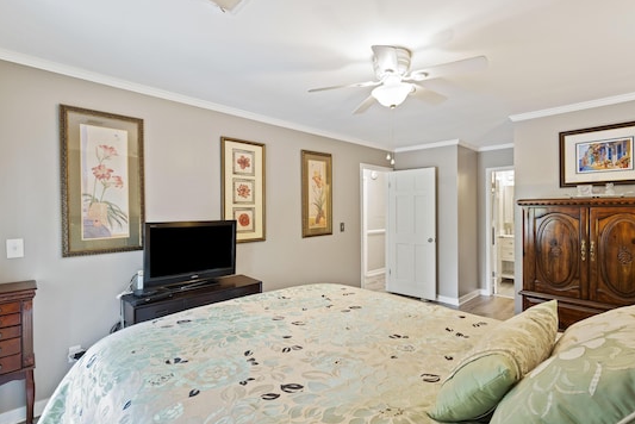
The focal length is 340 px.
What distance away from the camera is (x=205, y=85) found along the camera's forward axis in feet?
9.29

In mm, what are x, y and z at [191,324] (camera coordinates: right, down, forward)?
(-652, 581, 1750)

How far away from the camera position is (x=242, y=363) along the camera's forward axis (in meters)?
1.31

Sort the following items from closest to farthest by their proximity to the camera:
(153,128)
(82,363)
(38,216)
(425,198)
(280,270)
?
(82,363) < (38,216) < (153,128) < (280,270) < (425,198)

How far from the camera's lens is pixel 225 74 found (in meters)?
2.60

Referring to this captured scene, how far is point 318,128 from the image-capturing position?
424 centimetres

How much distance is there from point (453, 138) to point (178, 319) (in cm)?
433

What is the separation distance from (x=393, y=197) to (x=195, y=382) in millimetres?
4754

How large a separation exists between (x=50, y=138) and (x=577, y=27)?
3498mm

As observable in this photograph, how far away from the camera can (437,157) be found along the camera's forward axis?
511 centimetres

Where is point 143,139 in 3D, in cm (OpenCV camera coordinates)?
(-148, -62, 288)

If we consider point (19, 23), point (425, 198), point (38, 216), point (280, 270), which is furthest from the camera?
point (425, 198)

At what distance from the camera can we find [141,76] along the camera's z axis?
8.75 ft

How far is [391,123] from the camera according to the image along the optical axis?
4.03m

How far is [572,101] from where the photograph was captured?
3.17 meters

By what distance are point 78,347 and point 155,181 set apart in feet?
4.57

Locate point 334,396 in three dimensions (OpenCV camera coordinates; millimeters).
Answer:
(54, 584, 1070)

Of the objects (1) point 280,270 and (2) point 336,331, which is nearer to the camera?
(2) point 336,331

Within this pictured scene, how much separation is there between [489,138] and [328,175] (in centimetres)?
237

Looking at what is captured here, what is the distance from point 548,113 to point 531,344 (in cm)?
326

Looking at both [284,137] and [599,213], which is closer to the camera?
[599,213]

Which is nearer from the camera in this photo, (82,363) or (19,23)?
(82,363)

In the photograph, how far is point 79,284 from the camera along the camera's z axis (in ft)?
8.42
